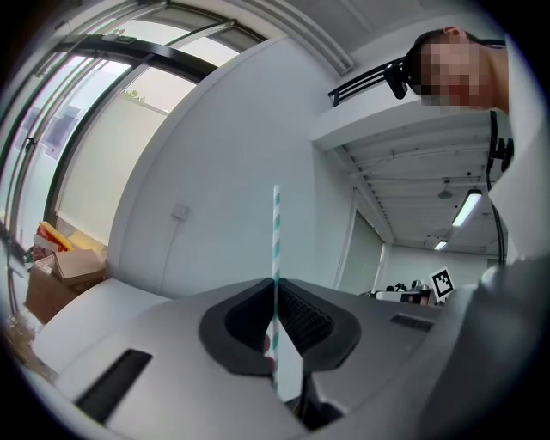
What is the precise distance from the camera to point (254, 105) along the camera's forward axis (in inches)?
33.53

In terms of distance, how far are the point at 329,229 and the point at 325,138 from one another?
1014mm

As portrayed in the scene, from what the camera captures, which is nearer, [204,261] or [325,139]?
[204,261]

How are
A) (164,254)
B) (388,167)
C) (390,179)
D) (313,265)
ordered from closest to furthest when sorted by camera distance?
(164,254) → (313,265) → (388,167) → (390,179)

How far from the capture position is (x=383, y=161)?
1427 millimetres

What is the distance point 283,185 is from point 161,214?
33.78 inches

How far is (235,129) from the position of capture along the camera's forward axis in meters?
0.779

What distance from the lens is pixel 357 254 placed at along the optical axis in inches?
111.21

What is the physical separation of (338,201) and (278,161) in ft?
3.363

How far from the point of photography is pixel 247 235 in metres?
0.869

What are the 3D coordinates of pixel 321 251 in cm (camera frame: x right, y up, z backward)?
(52.0, -36.4, -139.8)

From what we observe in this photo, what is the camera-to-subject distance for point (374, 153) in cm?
140.0

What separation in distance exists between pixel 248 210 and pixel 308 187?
0.678 metres

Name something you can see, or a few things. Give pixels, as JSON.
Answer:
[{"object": "teal-striped straw", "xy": [275, 232]}]

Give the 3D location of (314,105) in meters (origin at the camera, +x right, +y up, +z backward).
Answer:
(0.495, 1.473, -1.321)

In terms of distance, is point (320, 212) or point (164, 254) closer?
point (164, 254)

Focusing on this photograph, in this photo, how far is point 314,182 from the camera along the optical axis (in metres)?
1.296

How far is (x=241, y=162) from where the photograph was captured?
0.826 m
